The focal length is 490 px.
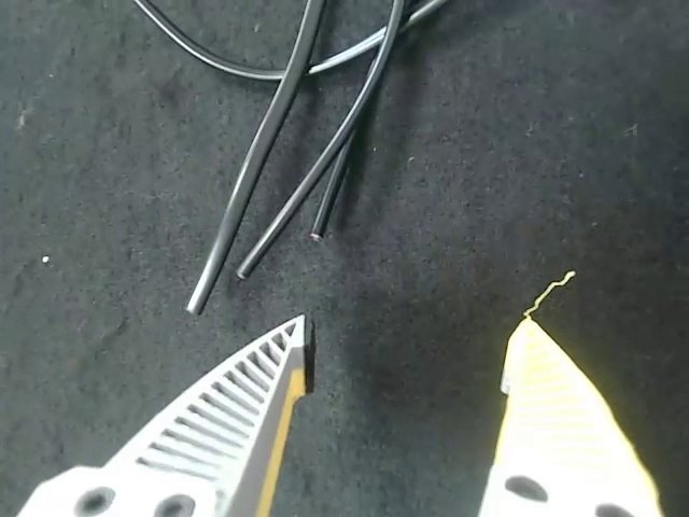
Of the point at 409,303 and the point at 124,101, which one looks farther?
the point at 124,101

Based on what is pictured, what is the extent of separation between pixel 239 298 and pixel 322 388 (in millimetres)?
36

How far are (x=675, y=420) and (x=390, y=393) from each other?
0.226ft

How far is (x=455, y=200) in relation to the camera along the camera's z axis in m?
0.134

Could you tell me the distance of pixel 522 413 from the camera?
0.297 ft

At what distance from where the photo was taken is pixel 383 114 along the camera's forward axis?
5.57 inches

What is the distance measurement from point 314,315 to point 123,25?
119mm

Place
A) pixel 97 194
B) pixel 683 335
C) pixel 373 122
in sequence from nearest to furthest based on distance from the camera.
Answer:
pixel 683 335
pixel 373 122
pixel 97 194

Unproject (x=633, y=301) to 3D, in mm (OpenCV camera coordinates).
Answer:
(74, 12, 122)

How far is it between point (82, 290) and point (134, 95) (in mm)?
67

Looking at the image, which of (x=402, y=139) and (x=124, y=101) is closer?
(x=402, y=139)

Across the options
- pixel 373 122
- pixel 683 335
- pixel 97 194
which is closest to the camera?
pixel 683 335

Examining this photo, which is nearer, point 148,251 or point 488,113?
point 488,113

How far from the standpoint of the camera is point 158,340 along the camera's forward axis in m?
0.154

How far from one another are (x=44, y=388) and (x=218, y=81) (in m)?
0.116

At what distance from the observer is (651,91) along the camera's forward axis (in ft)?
0.408

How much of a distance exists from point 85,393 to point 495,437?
126mm

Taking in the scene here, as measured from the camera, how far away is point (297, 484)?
13.9 cm

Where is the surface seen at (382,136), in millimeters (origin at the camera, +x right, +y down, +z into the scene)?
(14, -34, 141)

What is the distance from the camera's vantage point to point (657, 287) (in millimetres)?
121

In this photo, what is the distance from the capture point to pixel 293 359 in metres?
0.107

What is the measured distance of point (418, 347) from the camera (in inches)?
5.26

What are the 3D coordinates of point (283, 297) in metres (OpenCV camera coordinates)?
(-0.015, 0.013, 0.145)
